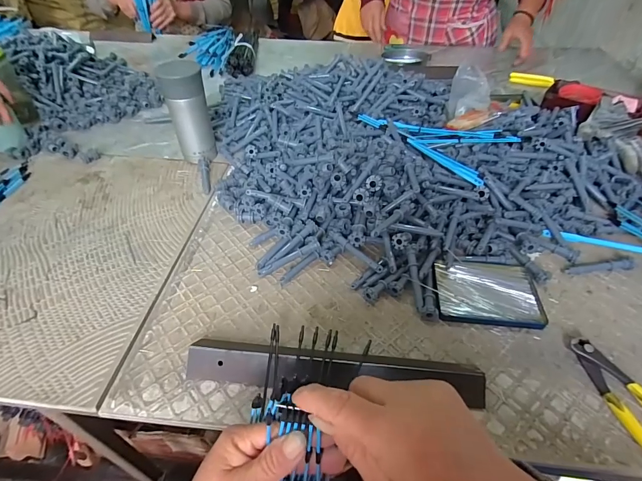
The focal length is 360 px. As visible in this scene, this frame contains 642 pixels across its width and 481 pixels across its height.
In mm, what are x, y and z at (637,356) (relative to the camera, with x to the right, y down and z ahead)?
(361, 132, 409)

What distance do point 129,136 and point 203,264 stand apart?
1.406 ft

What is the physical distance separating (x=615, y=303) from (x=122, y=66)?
1.206 meters

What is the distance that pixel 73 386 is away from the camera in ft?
1.272

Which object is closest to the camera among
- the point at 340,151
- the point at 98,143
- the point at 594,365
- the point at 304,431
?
the point at 304,431

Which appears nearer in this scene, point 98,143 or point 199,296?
point 199,296

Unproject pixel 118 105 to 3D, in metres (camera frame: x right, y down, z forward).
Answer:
(-0.456, -0.306, 0.811)

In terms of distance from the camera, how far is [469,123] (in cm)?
68.2

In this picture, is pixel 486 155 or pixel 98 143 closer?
pixel 486 155

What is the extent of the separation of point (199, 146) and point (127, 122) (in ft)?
0.880

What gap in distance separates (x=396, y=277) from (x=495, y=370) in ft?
0.513

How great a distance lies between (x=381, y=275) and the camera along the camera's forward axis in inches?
19.16

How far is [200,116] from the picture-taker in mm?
647

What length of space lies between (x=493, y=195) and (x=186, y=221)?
488 mm

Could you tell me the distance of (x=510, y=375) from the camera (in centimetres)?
39.5

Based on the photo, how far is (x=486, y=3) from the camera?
110.1 centimetres

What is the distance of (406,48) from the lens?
103.7cm

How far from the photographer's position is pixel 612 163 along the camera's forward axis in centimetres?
62.6

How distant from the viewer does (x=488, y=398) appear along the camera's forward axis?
37.8 centimetres

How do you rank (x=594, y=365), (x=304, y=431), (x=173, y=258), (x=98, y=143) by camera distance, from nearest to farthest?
(x=304, y=431)
(x=594, y=365)
(x=173, y=258)
(x=98, y=143)

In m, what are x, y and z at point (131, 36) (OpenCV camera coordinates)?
(-0.636, -0.686, 1.210)

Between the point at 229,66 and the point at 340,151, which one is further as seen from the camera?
the point at 229,66

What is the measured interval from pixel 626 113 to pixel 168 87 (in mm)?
830
